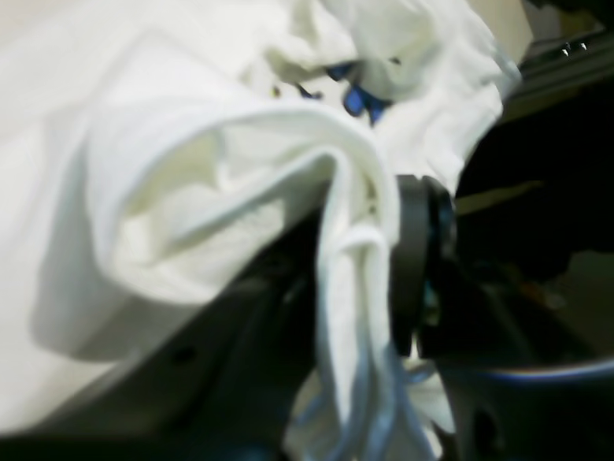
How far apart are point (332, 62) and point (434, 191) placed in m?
0.182

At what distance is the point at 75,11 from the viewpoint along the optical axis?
0.594 ft

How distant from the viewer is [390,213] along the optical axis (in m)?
0.095

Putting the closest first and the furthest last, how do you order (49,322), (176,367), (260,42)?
(176,367) < (49,322) < (260,42)

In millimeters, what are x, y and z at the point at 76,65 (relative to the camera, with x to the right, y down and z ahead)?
(-86, -64, 179)

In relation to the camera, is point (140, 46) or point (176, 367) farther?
point (140, 46)

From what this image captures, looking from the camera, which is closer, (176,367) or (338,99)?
(176,367)

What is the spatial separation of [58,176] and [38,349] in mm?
60

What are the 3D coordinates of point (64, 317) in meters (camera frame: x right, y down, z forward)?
(-0.083, 0.030, 0.169)

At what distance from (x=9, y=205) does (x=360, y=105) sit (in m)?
0.186

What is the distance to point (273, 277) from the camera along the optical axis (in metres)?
0.083

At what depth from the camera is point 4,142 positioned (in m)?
0.164

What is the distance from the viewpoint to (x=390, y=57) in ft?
0.868

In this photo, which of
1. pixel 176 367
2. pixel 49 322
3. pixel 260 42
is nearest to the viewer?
pixel 176 367

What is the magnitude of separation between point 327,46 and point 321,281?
0.199 m

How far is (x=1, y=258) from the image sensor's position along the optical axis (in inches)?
6.26

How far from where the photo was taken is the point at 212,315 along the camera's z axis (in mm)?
74

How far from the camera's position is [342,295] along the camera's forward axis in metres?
0.089

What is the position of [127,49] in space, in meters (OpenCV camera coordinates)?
(-0.073, -0.075, 0.190)

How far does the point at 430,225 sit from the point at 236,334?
49mm

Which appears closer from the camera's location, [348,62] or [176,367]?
[176,367]

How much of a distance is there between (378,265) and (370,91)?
8.36 inches

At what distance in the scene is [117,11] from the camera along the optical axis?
190 millimetres
